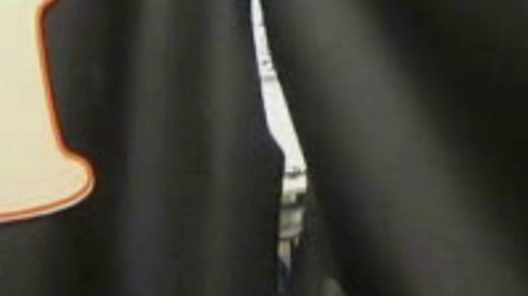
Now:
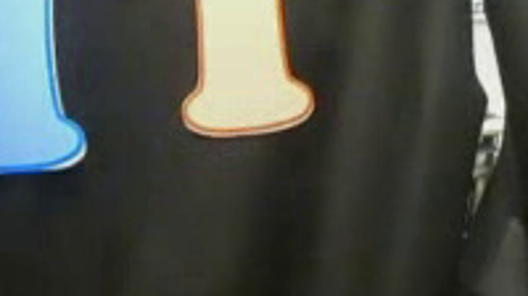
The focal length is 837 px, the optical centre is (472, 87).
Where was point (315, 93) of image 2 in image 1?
[95, 166]
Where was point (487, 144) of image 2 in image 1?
[291, 202]
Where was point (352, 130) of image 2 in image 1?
[142, 202]
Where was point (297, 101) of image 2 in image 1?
[75, 176]
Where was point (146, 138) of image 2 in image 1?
out of view
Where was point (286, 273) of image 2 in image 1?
out of view
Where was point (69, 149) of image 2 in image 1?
out of view
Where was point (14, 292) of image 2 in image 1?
out of view
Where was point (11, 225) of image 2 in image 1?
out of view
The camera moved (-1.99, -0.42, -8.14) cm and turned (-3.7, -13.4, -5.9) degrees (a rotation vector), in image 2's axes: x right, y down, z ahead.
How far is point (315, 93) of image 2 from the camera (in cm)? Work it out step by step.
Match in image 1: (95, 166)
Lens distortion: too large to triangulate
Estimated depth ~ 107.5 cm
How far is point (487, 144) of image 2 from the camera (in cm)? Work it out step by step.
Match in image 1: (291, 202)
Lens distortion: too large to triangulate
Estimated depth ~ 121.0 cm
